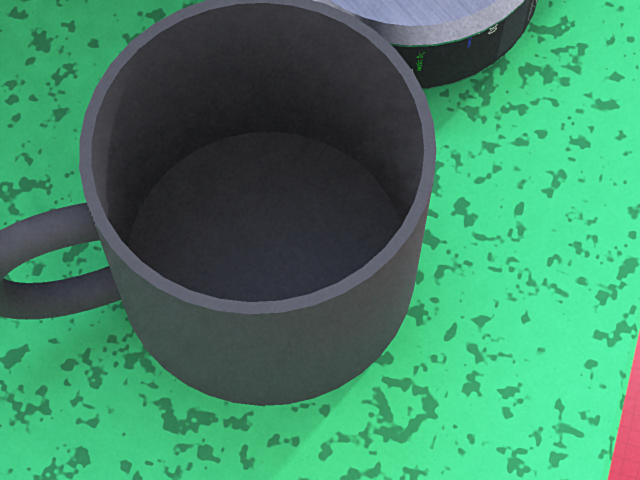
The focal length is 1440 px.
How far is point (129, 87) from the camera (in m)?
0.371
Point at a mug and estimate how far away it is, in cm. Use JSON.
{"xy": [246, 199], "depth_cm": 42.6}
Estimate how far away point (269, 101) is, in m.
0.416
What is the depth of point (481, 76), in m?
0.446
